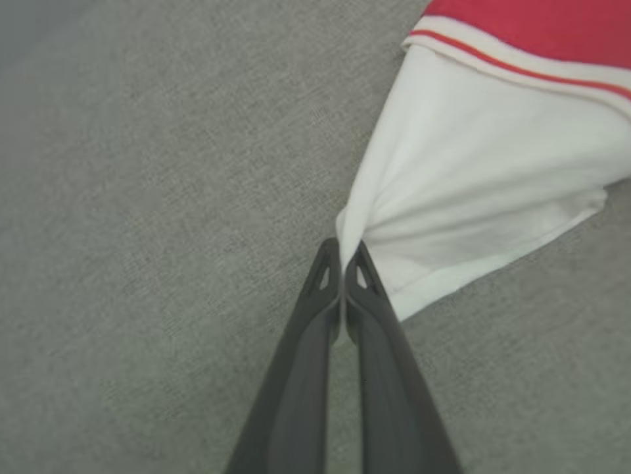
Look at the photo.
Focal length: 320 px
Estimate the camera's range to the pinched white sleeve at pixel <488, 165>. Answer in inches. No need to be exact.
5
What's the distance from my viewpoint to point <505, 160>? Answer in inches. No need to be exact.
5
What's the range from the camera to point <98, 397>? Answer in inches. No need to be exact.
6
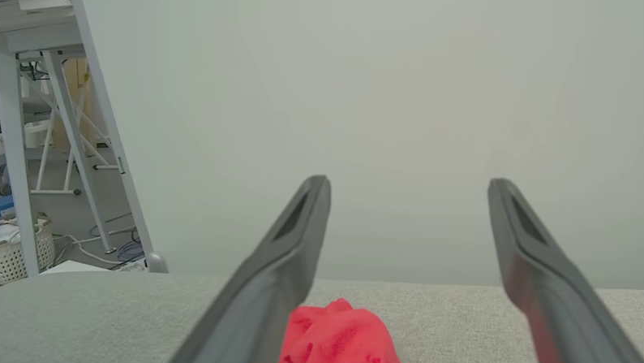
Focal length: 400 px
Estimate the camera's range to point <397, 347>. Answer in inches. No need to be exact.
14
What's the distance from my viewpoint to point <83, 82>? Answer in inches. No need to be exact.
107
What's the range from the camera to point <281, 234>? Answer in inches. No need to be exact.
4
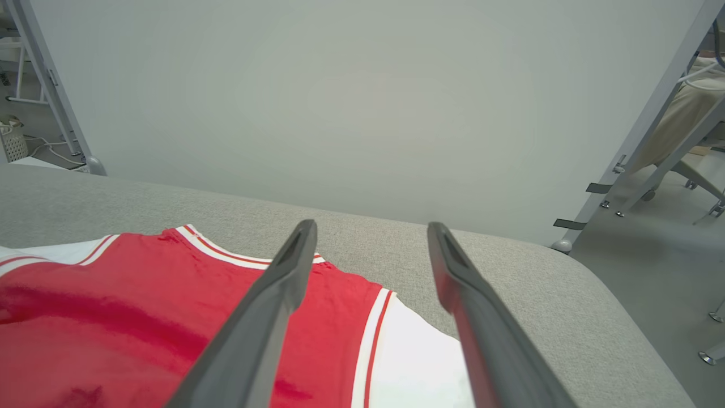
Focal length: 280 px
Estimate the camera's range to the pale wall at pixel <340, 102>. Answer in inches. No need to be exact.
21
What's the distance from my viewpoint to point <408, 49>? Answer in inches. No need to be exact.
18
What's the range from the camera to point <107, 212>? Answer in inches. No need to be exact.
13
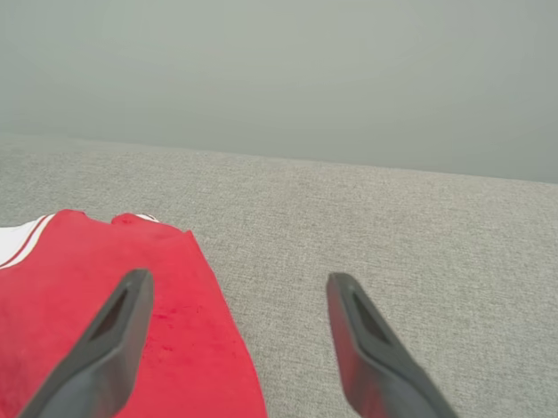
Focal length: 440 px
Estimate the camera's range to point <498, 68>. Answer in inches. No need to be exact.
22
What's the distance from my viewpoint to the garment at pixel <154, 386>? Answer in inches. No need to be exact.
6
What's the range from the camera to point <489, 75>? Answer in inches. No need to be exact.
22
